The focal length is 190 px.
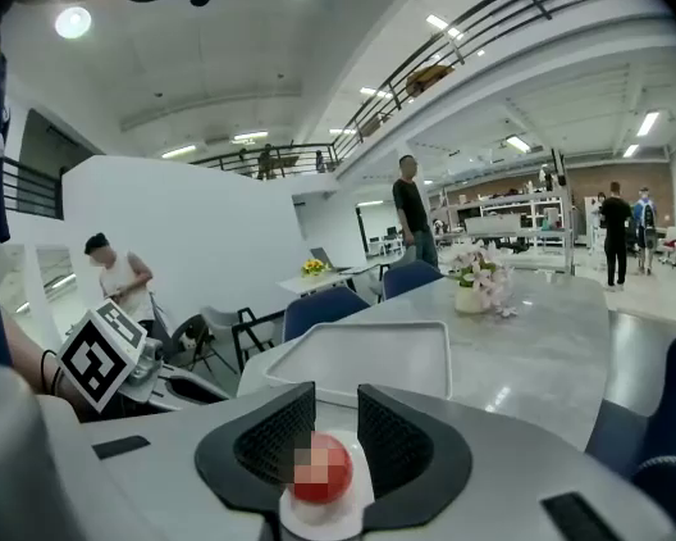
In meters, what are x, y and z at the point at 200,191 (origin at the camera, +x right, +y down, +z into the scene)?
(-1.797, -1.083, 2.179)

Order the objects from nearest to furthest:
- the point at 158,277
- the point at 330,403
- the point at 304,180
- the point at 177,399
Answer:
the point at 177,399, the point at 330,403, the point at 158,277, the point at 304,180

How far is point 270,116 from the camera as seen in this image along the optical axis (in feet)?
15.35

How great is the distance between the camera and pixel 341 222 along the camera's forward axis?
5560 millimetres

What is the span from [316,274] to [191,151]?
260.16 inches

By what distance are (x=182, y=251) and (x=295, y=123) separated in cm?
537.4

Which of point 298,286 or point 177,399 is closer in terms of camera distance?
point 177,399

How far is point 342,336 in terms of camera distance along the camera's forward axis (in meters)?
0.52

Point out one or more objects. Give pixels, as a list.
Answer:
- apple [321,466]

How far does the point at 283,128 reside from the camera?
208.27 inches

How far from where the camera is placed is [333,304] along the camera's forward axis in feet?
2.54

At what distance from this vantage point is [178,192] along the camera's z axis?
6.515 feet

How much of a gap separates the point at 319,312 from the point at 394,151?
3458 millimetres

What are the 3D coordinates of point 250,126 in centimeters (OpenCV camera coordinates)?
(-251.3, -429.8, 480.3)

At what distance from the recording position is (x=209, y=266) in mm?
2147

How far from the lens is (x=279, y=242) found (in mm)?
2855

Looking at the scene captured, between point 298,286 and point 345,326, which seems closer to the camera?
point 345,326

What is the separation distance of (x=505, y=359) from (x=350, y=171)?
4.70 meters
